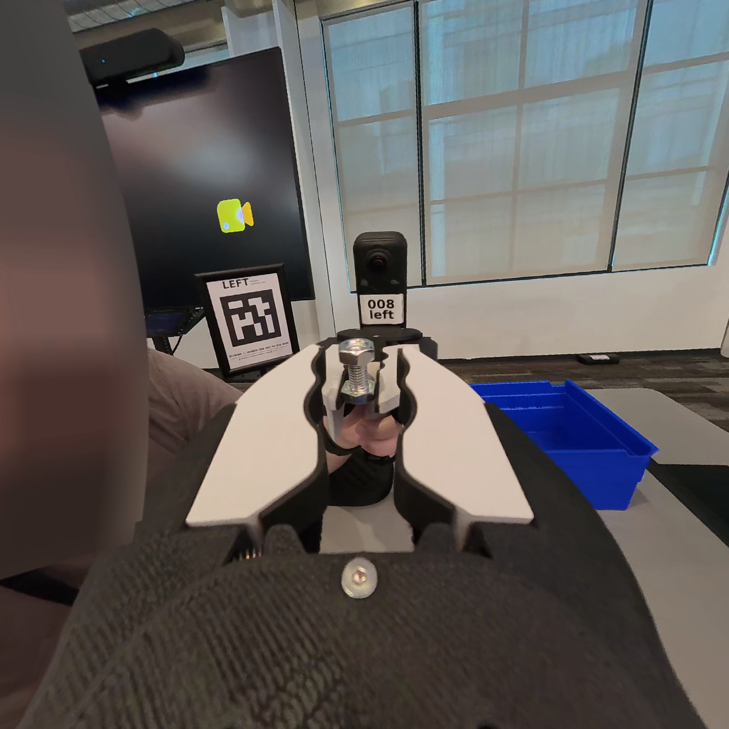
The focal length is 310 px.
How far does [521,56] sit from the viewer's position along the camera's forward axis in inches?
88.77

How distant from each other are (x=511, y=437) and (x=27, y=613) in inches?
15.62

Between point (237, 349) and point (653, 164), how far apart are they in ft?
10.852

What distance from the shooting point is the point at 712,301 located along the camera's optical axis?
2.507 m

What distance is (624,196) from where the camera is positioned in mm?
2430

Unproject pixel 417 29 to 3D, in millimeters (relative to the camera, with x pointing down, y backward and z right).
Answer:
(-2503, -2287, 393)

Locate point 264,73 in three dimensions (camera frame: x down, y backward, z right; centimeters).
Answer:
(-114.4, -120.4, -39.5)

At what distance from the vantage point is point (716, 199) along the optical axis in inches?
92.26

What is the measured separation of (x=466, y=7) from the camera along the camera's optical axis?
220.7 centimetres

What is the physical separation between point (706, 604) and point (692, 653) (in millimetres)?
61

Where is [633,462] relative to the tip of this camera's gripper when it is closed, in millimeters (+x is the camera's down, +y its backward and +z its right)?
(123, -220, 323)

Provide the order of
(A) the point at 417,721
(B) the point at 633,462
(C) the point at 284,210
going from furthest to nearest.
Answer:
(C) the point at 284,210 → (B) the point at 633,462 → (A) the point at 417,721

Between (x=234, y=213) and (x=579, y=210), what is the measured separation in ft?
8.771

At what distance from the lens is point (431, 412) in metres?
0.091

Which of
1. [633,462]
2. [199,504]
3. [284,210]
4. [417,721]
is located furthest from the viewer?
[284,210]

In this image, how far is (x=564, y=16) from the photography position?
84.65 inches

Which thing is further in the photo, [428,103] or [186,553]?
[428,103]

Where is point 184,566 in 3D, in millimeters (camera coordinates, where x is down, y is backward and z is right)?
(36, -55, -32)

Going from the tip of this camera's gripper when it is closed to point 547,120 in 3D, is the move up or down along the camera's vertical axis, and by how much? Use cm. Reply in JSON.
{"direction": "up", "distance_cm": 187.4}

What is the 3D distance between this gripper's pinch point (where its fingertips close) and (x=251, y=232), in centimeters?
151.0

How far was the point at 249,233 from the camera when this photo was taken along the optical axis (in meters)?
1.427

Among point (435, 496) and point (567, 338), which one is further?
point (567, 338)

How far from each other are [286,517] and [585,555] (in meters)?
0.060

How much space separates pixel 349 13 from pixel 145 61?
198.8 cm

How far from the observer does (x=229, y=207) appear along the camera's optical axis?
1.399 metres

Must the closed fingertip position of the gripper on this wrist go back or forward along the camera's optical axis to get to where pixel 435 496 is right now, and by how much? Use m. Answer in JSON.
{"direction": "back", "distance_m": 0.078}

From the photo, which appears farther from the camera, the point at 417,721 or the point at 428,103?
the point at 428,103
